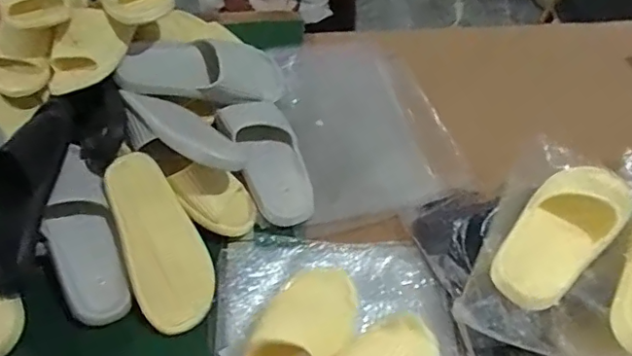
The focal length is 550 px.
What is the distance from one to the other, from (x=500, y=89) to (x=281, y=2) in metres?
0.670

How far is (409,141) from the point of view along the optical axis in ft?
2.877

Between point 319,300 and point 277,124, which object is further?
point 277,124

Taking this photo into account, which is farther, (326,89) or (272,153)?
(326,89)

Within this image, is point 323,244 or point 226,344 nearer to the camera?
point 226,344

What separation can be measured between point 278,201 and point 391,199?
17.0 centimetres

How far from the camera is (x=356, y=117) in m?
0.911

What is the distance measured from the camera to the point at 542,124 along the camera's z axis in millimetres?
960

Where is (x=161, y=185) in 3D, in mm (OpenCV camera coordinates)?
(-213, 10, 760)

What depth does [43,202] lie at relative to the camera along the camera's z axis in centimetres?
70.3

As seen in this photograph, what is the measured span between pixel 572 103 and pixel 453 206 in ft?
1.123

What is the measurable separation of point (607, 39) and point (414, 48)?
0.319m

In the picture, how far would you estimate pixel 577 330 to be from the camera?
58.7cm

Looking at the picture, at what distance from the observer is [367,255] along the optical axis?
782 millimetres

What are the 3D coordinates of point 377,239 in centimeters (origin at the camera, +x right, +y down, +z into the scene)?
(9.0, 9.0, 79.9)

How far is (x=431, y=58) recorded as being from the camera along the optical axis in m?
1.009

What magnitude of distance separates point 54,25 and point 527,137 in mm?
780

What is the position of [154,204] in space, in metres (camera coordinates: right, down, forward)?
(-0.222, 0.037, 0.754)

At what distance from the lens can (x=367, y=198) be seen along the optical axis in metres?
0.834

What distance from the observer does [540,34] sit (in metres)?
0.949

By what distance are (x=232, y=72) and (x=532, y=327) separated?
1.827ft

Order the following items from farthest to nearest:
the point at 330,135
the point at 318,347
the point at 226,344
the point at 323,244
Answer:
the point at 330,135 > the point at 323,244 > the point at 226,344 > the point at 318,347

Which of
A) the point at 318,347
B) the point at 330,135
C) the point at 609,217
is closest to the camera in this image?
the point at 318,347
